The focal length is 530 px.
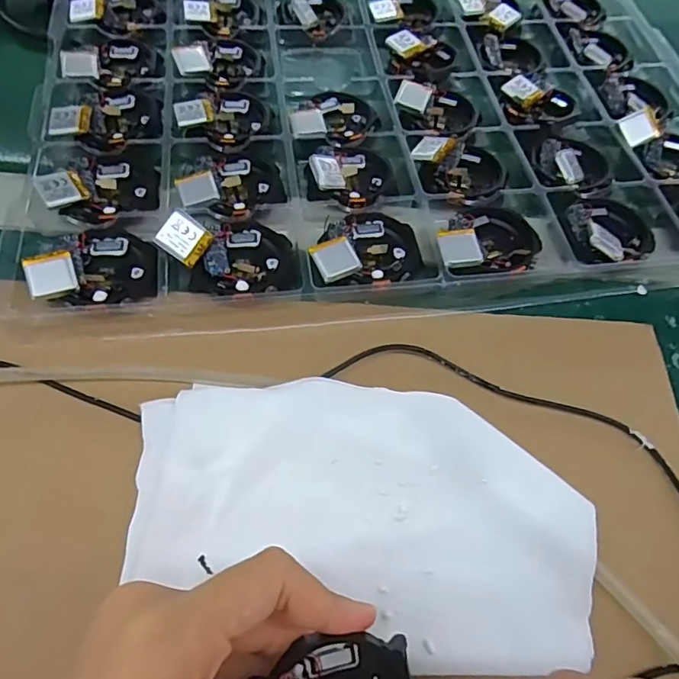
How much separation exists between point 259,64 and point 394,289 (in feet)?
0.70

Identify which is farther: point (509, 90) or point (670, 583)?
point (509, 90)

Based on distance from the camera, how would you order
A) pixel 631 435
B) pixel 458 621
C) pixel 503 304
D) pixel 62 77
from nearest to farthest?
pixel 458 621 → pixel 631 435 → pixel 503 304 → pixel 62 77

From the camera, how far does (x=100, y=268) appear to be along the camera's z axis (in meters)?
0.28

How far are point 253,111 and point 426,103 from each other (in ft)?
0.38

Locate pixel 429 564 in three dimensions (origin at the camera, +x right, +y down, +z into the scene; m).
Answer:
(0.036, 0.091, 0.215)

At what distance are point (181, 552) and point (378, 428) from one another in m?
0.10

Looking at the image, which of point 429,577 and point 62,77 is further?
point 62,77

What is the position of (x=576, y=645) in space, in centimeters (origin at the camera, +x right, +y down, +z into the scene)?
(8.9, 11.5, 19.9)

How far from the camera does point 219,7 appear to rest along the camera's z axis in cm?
39.4

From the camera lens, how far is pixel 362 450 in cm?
23.6

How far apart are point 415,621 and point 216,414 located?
11.7cm

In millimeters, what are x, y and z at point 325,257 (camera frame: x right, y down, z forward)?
(-7, -43, 276)

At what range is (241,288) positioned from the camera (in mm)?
273

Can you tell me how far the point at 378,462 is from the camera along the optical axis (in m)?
0.23

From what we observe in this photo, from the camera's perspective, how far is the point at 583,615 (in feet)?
0.68

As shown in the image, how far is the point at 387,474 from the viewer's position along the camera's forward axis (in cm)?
23.2

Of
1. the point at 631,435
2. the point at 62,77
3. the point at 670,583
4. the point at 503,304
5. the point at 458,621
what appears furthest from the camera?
the point at 62,77

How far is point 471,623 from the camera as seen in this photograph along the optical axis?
0.20 meters

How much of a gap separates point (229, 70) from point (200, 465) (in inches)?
11.01

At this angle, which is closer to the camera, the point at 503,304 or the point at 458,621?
the point at 458,621

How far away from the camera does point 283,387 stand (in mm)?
245

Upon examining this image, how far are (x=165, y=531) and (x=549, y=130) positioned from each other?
0.32 metres
